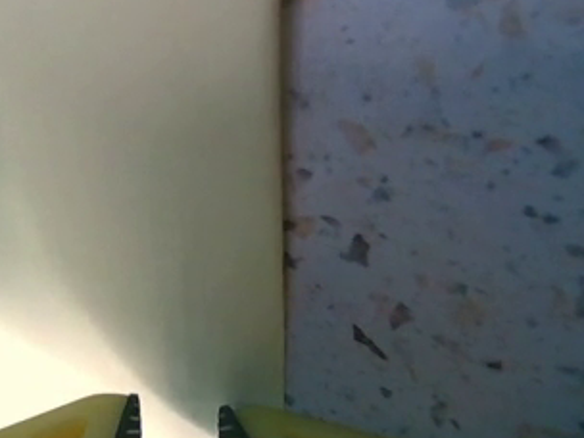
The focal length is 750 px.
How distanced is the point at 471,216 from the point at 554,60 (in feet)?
0.048

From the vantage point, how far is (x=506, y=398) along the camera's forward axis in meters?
0.071

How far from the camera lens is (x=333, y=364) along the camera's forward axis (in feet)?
0.265

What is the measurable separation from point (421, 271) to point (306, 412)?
0.025 m

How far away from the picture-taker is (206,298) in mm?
87

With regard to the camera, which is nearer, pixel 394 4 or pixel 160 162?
pixel 394 4

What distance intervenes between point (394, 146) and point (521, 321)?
0.018m

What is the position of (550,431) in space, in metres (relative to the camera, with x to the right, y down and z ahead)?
(0.022, 0.018, 0.070)

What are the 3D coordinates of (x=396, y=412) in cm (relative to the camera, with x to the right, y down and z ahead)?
(1.0, 1.9, 7.9)

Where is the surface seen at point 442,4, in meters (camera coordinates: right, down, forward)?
(0.011, -0.016, 0.058)

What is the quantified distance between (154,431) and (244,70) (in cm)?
5.8

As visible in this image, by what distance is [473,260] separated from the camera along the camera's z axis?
0.066m

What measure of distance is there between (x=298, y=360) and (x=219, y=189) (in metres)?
0.021

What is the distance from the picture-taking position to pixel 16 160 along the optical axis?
3.80 inches

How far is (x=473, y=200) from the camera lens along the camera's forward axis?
0.064 meters

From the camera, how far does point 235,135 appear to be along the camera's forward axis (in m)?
0.074

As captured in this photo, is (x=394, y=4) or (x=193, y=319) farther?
(x=193, y=319)

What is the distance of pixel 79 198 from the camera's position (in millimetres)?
92

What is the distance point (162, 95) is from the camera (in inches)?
3.03

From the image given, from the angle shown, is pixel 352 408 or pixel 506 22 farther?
pixel 352 408

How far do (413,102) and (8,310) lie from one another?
0.078m
